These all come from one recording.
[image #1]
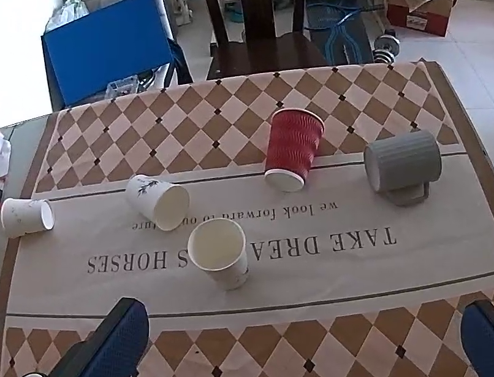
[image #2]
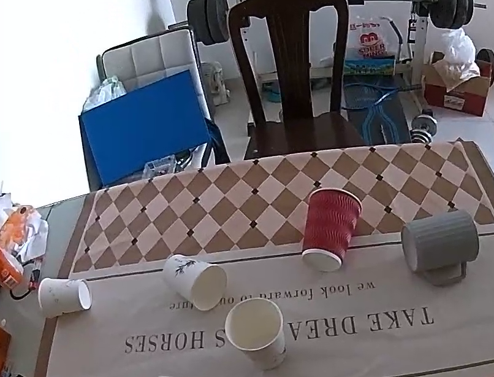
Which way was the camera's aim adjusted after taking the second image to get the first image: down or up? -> Down
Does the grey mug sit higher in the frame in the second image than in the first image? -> No
